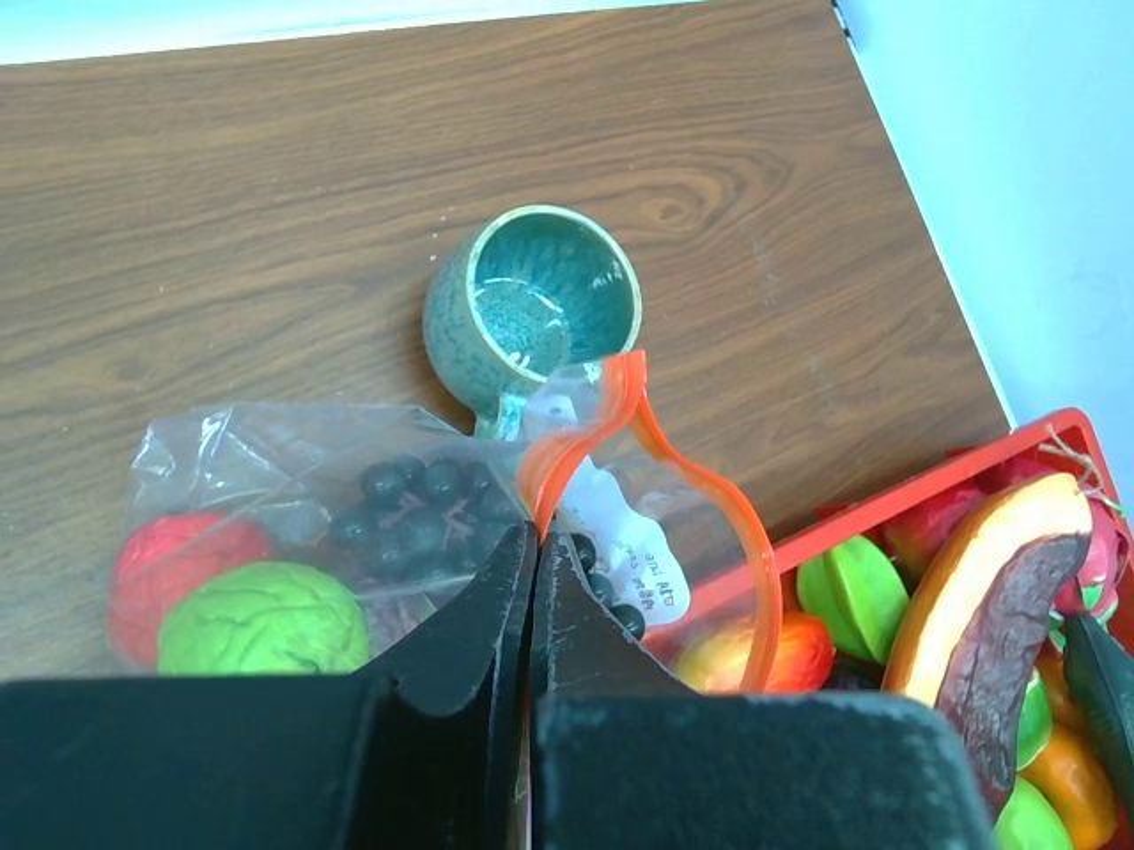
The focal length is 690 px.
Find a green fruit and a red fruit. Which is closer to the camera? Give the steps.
Green fruit: pixel (853, 588), depth ≈ 41.6 cm
Red fruit: pixel (170, 553), depth ≈ 27.4 cm
Compare the depths: 27.4 < 41.6
Closer to the camera: red fruit
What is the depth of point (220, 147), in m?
0.36
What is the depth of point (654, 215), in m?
0.47
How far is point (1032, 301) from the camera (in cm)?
59.3
